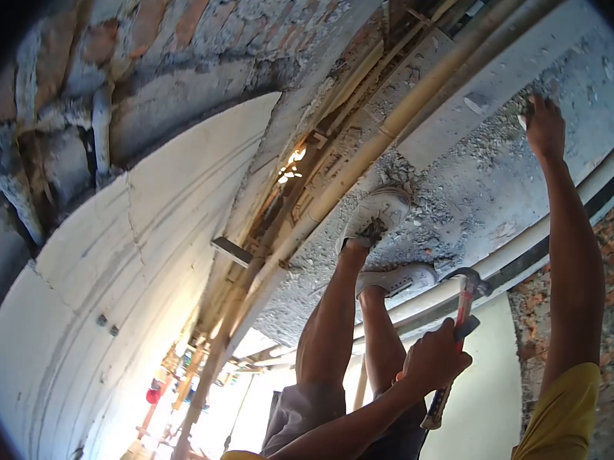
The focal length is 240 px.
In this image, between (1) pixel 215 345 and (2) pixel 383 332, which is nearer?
(2) pixel 383 332

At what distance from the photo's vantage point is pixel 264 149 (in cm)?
125.0

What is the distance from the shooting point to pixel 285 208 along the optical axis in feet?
5.268

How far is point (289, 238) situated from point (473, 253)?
643 millimetres

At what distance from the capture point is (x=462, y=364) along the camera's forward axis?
246mm

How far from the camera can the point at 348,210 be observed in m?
0.594

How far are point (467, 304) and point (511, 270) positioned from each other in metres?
0.492

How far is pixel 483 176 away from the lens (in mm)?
399

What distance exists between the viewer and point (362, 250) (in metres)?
0.530

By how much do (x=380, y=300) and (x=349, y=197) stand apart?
29.0 cm

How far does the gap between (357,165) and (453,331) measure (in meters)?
0.461

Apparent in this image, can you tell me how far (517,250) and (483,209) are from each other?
0.234 m

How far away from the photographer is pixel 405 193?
1.527 ft

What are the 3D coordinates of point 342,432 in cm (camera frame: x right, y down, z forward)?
(4.2, 25.8, 21.7)

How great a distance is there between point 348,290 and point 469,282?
0.821 feet

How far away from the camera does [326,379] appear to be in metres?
0.323

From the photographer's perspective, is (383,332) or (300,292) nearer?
(383,332)

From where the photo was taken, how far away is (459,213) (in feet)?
1.554

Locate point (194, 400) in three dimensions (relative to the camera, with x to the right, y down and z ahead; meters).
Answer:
(-0.466, 0.666, 0.682)

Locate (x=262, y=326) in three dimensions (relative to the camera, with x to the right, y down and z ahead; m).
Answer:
(-0.271, 0.574, 1.311)
